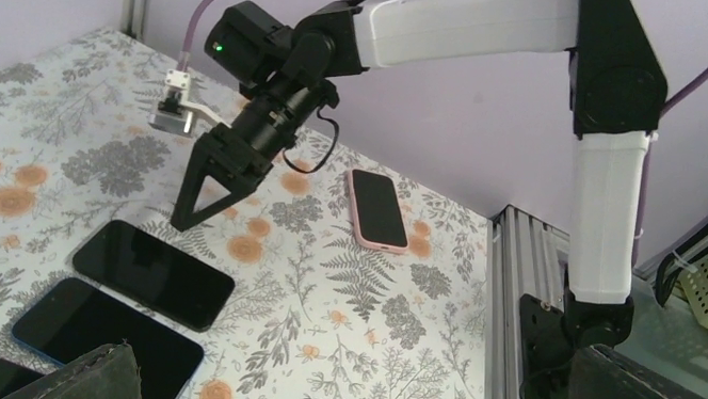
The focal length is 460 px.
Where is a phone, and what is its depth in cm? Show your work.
Position in the image: (126, 258)
Edges: (89, 240), (221, 309)
Size in pixels = sqrt((221 - 89)^2 + (309 - 240)^2) = 149 px
True size: about 14.7 cm
Depth = focal length * true size / size in pixels = 460 * 14.7 / 149 = 45.4 cm
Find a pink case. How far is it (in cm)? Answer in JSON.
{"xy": [399, 250], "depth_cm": 62.8}
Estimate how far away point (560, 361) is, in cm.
53.3
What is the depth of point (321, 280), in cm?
54.6
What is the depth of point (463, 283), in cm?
64.0
